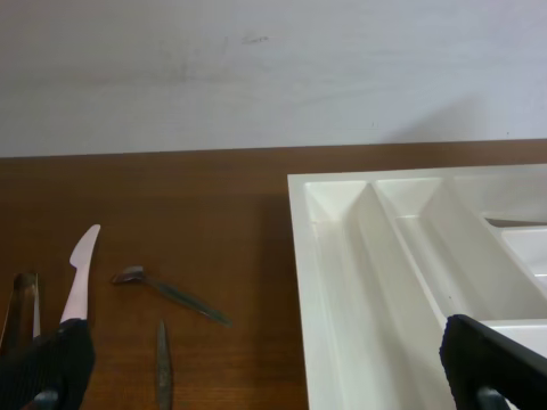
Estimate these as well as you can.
To grab the knife located at x=75, y=309, should the operator jog the gripper to the left or right, as seen in the camera image?
Answer:
left
Which direction in the camera image, left or right, would you advise sending the gripper so it ends up nearer the knife located at x=75, y=309?
Answer:
left
